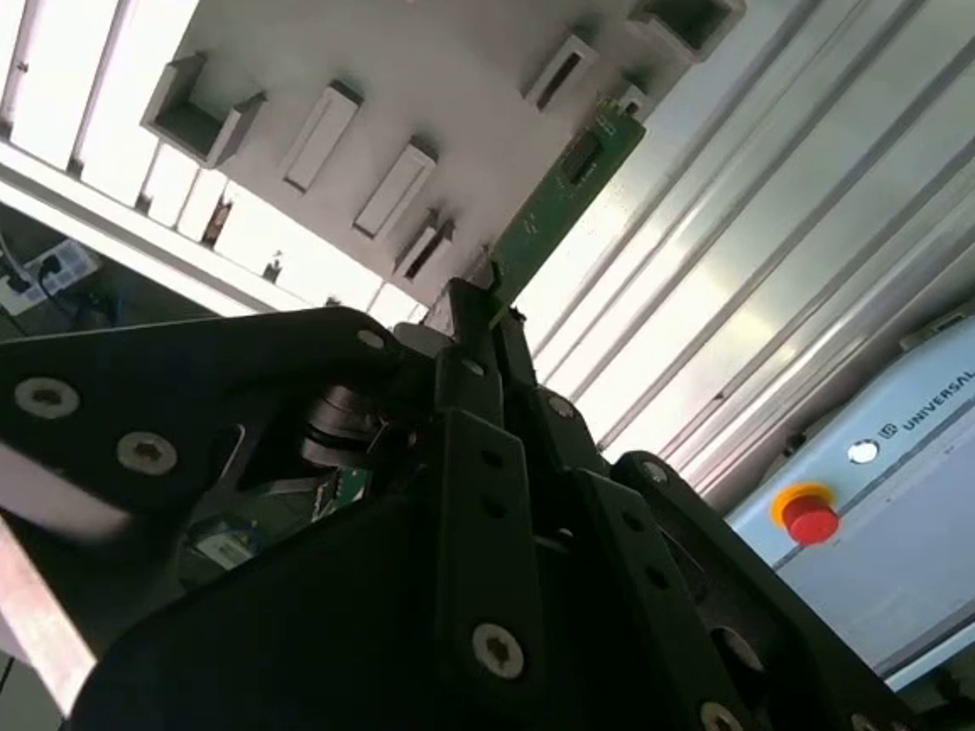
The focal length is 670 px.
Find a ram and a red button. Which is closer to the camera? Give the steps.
Ram: at (561, 193), depth ≈ 16.0 cm
Red button: at (806, 515), depth ≈ 39.3 cm
Comparison: 16.0 < 39.3
Closer to the camera: ram
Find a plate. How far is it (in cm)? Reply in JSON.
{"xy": [452, 66], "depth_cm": 32.3}
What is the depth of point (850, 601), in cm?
46.4
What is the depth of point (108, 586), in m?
0.07
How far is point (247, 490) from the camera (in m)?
0.10
